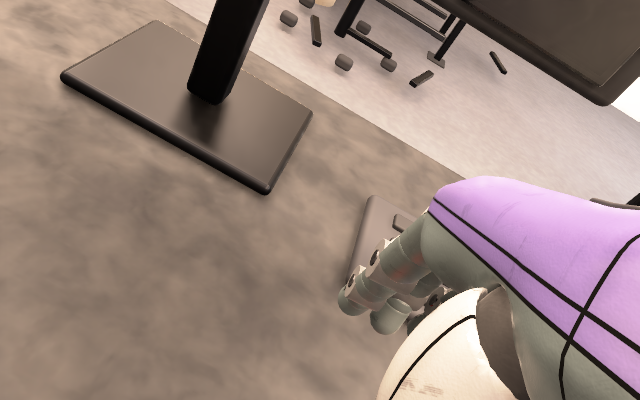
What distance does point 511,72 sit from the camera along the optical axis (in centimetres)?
406.9

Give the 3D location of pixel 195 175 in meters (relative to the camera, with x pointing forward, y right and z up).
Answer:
(0.455, -0.114, 0.022)

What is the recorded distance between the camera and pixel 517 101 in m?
3.60

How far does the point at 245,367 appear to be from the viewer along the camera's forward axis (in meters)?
0.35

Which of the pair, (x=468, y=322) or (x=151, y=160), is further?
(x=151, y=160)

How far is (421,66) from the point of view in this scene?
3.17 m

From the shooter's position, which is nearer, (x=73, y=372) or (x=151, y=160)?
(x=73, y=372)

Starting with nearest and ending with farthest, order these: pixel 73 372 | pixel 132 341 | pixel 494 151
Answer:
pixel 73 372, pixel 132 341, pixel 494 151

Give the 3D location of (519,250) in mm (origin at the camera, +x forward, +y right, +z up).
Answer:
(85, 34, -9)

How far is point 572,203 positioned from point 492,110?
3358mm

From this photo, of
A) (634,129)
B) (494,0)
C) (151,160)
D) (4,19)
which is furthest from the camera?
(634,129)

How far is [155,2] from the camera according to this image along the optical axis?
63.8cm

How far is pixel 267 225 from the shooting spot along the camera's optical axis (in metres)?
0.45

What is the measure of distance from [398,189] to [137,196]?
31.1cm

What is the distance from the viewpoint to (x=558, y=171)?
3015 mm

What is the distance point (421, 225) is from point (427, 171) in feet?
1.75

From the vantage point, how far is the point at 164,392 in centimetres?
31.0

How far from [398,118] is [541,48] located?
2110 millimetres

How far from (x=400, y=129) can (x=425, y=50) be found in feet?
4.17

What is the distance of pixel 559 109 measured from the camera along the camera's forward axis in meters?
3.97

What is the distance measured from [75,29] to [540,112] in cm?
371.0

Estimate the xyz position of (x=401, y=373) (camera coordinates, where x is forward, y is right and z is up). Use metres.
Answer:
(0.092, 0.015, -0.032)

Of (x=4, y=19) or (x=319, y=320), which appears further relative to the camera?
(x=4, y=19)
